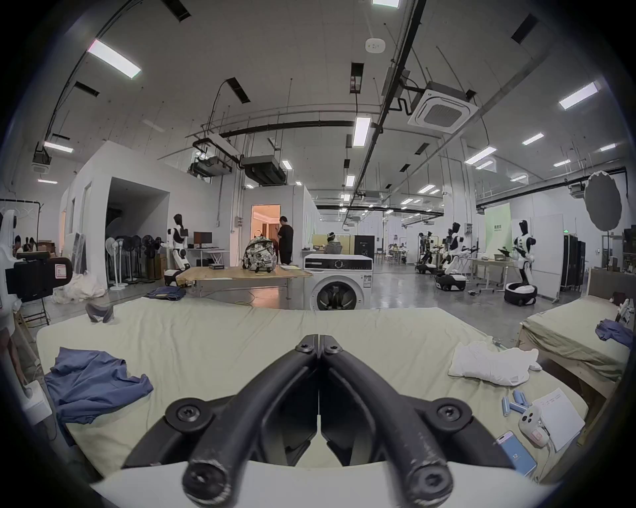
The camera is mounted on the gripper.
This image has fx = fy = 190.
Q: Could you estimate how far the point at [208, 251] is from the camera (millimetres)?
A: Approx. 4832 mm.
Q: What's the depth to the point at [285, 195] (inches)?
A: Approx. 242.1 in.
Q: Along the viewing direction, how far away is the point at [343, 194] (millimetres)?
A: Approx. 7401 mm.
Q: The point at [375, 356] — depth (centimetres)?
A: Approx. 57.9 cm.
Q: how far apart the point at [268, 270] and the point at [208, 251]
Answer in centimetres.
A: Approx. 438.9 cm.
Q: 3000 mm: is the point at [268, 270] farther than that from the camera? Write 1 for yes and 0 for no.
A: 0
